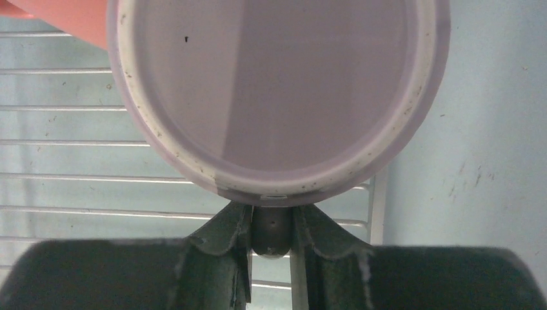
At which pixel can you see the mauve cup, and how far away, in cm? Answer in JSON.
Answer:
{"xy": [277, 97], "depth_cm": 9.8}

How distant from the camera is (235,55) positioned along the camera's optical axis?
0.316ft

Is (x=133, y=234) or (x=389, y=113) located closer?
(x=389, y=113)

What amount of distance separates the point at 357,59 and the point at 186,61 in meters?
0.06

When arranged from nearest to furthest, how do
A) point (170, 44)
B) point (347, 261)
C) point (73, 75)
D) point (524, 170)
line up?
point (347, 261) → point (170, 44) → point (524, 170) → point (73, 75)

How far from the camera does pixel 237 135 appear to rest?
0.324 feet

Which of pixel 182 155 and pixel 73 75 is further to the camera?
pixel 73 75

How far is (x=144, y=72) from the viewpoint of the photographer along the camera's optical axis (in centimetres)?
9.1

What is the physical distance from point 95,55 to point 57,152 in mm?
89

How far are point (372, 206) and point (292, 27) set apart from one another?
0.16 meters

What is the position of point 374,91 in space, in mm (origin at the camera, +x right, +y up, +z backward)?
(34, 22, -95)

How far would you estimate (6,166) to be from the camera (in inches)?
9.49

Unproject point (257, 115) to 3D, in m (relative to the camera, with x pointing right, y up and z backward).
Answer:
(-0.006, 0.014, -0.098)

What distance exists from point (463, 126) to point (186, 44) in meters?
0.20

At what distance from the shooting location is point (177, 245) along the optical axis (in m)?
0.04

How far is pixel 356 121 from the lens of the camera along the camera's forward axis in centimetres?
9.6

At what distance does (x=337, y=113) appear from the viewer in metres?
0.10

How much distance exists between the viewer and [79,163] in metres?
0.23
